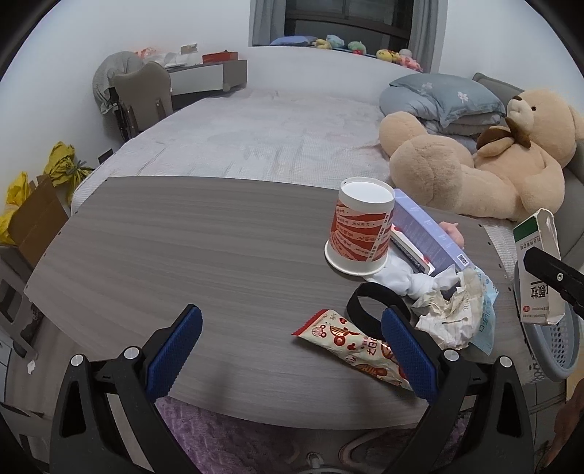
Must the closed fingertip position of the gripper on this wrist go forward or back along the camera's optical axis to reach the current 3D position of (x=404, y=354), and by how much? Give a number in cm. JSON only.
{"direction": "back", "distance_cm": 4.8}

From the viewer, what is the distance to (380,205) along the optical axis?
0.18 m

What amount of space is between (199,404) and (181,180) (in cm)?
33.2

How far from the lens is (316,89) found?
139.5 cm

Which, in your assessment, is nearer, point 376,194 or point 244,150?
point 376,194

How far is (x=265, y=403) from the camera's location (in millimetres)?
142

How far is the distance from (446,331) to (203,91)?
164.1cm

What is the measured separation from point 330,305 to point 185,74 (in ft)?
5.34

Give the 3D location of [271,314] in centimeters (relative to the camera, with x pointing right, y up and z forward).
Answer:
(-1.9, -6.4, 19.6)

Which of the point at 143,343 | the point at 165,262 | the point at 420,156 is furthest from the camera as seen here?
the point at 420,156

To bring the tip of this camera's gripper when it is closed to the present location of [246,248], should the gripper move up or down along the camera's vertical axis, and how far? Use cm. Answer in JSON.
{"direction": "up", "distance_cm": 3.0}

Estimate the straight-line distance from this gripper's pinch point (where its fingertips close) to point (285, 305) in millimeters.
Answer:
77

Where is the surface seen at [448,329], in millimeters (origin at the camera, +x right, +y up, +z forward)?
(138, -76, 153)

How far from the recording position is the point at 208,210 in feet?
0.95

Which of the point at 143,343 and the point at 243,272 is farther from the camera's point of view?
the point at 243,272

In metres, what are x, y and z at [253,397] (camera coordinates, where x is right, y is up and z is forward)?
(-0.031, -0.120, 0.144)

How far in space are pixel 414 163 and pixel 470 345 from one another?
0.36 m

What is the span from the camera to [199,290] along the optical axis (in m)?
0.21

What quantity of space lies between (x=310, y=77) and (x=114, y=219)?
1.67 m

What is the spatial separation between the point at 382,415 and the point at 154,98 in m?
1.60

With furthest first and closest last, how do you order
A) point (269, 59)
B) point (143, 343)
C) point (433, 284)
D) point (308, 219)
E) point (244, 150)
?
1. point (269, 59)
2. point (244, 150)
3. point (308, 219)
4. point (433, 284)
5. point (143, 343)

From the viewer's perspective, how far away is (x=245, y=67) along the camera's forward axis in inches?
50.53

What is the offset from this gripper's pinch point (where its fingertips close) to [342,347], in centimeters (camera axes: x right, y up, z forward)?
(3.8, -4.4, 2.5)

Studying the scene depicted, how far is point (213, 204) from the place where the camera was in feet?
0.97

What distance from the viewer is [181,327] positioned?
0.279ft

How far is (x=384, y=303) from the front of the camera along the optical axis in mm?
208
